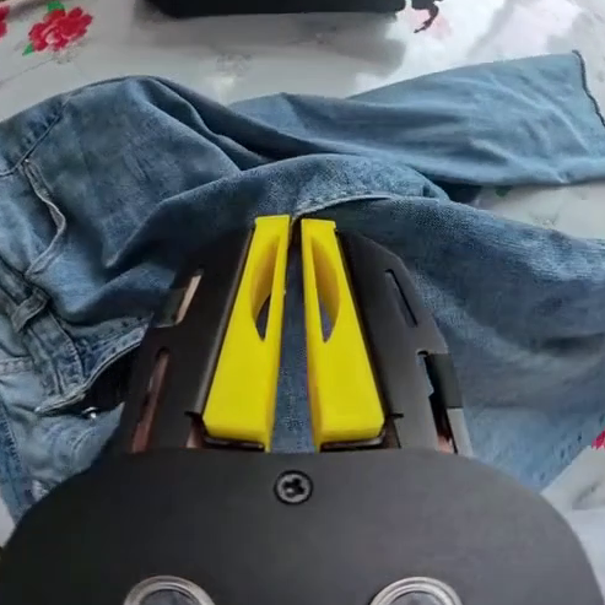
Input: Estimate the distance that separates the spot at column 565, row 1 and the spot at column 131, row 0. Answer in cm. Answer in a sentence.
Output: The distance from the spot at column 565, row 1 to the spot at column 131, row 0 is 101.8 centimeters.
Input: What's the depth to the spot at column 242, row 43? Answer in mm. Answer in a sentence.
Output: The spot at column 242, row 43 sits 328 millimeters from the camera.
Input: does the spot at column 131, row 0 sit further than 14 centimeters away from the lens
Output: yep
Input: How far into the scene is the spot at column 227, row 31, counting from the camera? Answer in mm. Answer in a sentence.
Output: The distance from the camera to the spot at column 227, row 31 is 324 millimeters.
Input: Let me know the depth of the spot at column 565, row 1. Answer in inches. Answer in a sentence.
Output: The estimated depth of the spot at column 565, row 1 from the camera is 19.7 inches.
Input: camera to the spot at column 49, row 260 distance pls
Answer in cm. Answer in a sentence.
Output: In camera coordinates, the spot at column 49, row 260 has a depth of 23.9 centimeters.
